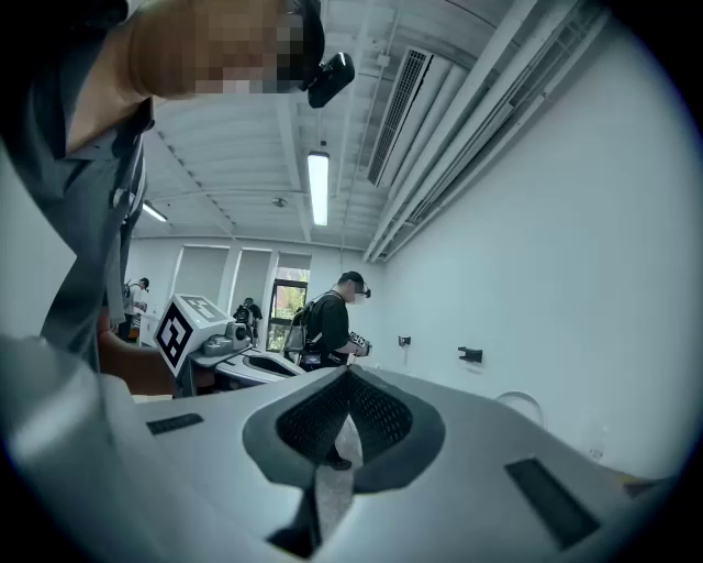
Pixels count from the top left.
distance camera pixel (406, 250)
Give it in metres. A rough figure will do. 2.38 metres.
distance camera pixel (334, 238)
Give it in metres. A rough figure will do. 3.03 metres.
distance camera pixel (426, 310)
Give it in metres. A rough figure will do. 1.71 metres.
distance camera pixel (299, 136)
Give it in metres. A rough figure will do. 1.22 metres.
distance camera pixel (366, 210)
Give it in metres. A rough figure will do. 2.26 metres.
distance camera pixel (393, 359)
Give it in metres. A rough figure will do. 2.30 metres.
